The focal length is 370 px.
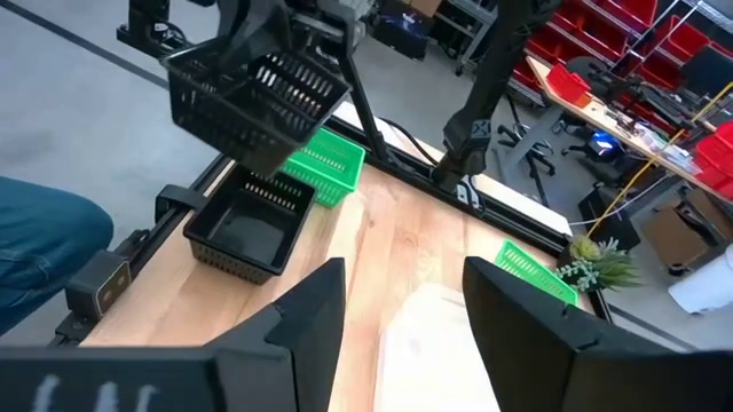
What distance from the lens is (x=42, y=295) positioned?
0.592 m

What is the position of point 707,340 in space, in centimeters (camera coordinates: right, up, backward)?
(225.9, -88.3, -244.3)

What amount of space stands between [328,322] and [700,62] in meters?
4.373

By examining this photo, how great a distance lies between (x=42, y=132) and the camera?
138.2 cm

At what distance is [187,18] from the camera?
236.2cm

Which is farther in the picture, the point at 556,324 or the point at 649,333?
the point at 649,333

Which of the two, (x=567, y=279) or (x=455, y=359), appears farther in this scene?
(x=567, y=279)

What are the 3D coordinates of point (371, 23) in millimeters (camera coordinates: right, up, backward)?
(44, 1691, -3393)

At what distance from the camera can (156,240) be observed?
414 mm

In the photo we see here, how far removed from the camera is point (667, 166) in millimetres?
2240

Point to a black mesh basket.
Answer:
(258,96)

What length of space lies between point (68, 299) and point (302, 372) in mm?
356

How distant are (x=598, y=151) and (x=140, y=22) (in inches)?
153.83

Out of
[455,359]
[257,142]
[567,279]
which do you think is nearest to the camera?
[257,142]

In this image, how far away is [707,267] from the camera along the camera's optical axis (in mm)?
2538

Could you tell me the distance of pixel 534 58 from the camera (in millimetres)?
2563

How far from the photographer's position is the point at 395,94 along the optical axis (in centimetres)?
286.9

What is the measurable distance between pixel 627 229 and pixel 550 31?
2.042m
